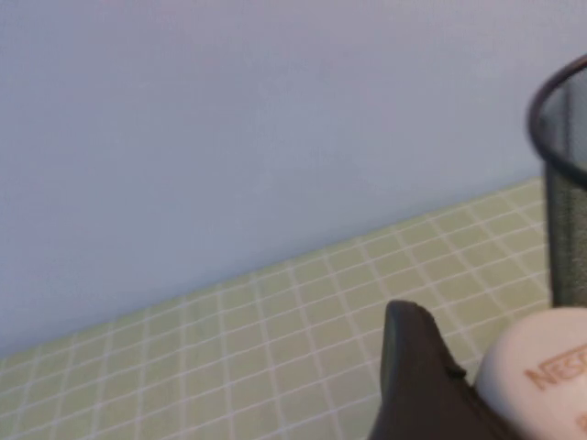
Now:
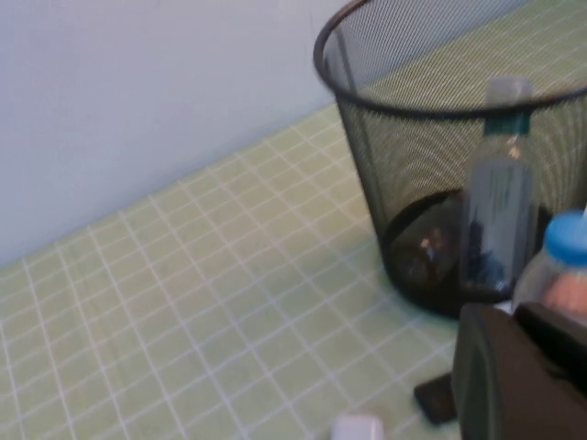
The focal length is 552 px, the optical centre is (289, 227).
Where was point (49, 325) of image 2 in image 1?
[152, 389]
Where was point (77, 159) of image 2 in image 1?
[219, 210]
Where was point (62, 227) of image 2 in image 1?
[192, 279]
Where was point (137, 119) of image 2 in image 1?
[287, 176]
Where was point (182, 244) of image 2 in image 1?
[311, 323]
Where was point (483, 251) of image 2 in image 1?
out of view
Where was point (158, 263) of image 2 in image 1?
[280, 341]
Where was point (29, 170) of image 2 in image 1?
[169, 215]
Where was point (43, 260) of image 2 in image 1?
[166, 312]
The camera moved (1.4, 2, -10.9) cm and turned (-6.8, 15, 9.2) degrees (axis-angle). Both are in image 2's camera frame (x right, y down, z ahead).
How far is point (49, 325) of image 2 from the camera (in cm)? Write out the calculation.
Same point in image 1: (152, 389)
Lens distortion: small
Without the rotation = (152, 389) rotated by (6.8, -15, -9.2) degrees = (17, 365)
Disparity in y = 365 - 325 = 40 px
Pixels from centre = 365 - 227 = 138 px
Depth = (focal length · move down - pixels from centre · move ahead) / disparity = (552 · 2 - 138 · (-10.9)) / 40 = (1104 - (-1504.2)) / 40 = 2608.2 / 40 = 65.2 cm
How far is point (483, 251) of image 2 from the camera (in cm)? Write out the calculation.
Same point in image 1: out of view, so can't triangulate
Depth by eye ≈ 47.7 cm
